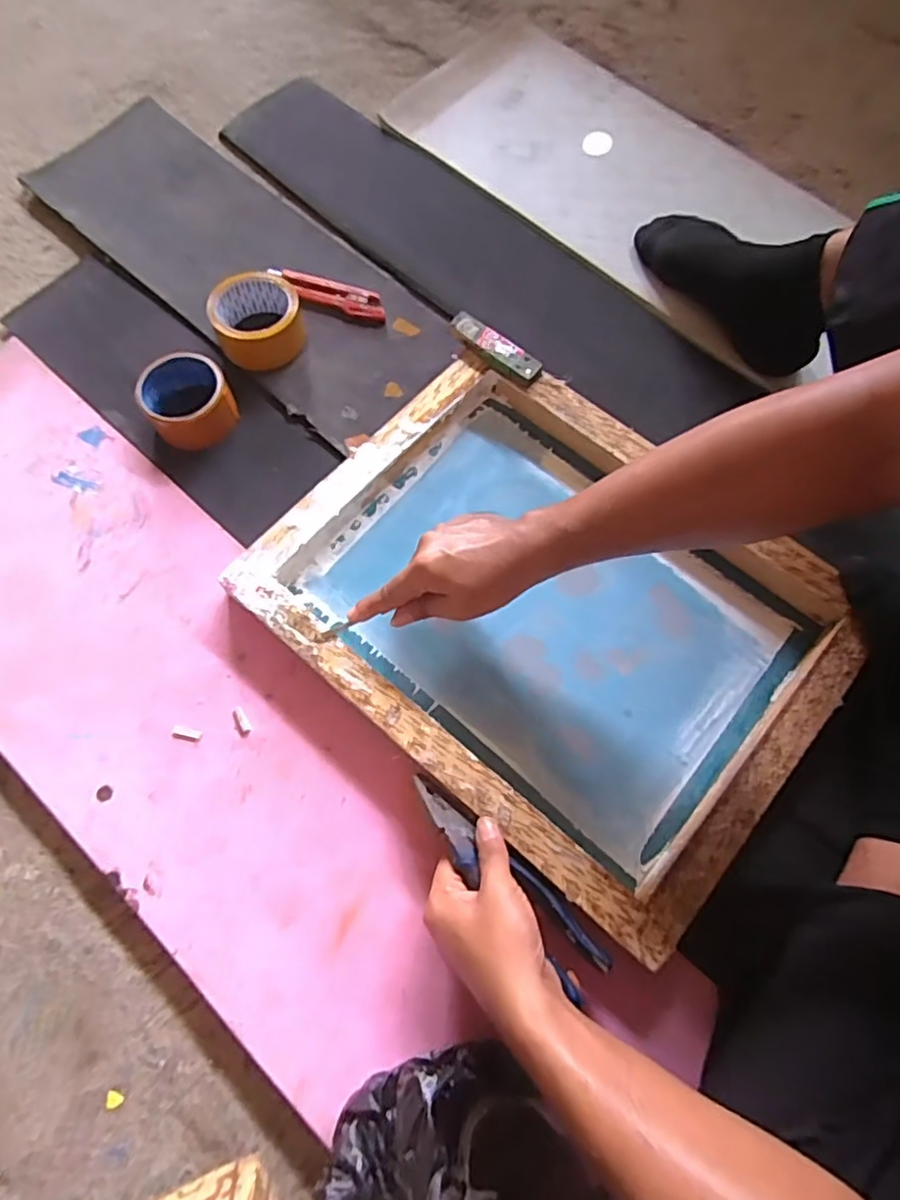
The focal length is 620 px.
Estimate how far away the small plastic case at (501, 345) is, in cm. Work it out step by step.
Edges: (452, 319), (538, 379)
Real span across the view: about 10.9 cm
Apparent span = sqrt((538 - 452)^2 + (379 - 319)^2) = 105 px
Depth = focal length * real span / apparent span = 620 * 10.9 / 105 = 64.4 cm
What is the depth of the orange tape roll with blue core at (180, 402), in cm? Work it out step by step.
Edges: (162, 357), (210, 447)
Real span across the view: about 10.7 cm
Apparent span = sqrt((210 - 162)^2 + (447 - 357)^2) = 102 px
Depth = focal length * real span / apparent span = 620 * 10.7 / 102 = 65.0 cm
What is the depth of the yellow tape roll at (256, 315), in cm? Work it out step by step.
Edges: (257, 271), (257, 372)
Real span across the view: about 10.9 cm
Apparent span = 372 - 271 = 101 px
Depth = focal length * real span / apparent span = 620 * 10.9 / 101 = 66.9 cm
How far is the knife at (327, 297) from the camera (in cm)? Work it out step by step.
Edges: (268, 274), (383, 305)
Real span across the view: about 13.7 cm
Apparent span = sqrt((383 - 268)^2 + (305 - 274)^2) = 119 px
Depth = focal length * real span / apparent span = 620 * 13.7 / 119 = 71.4 cm
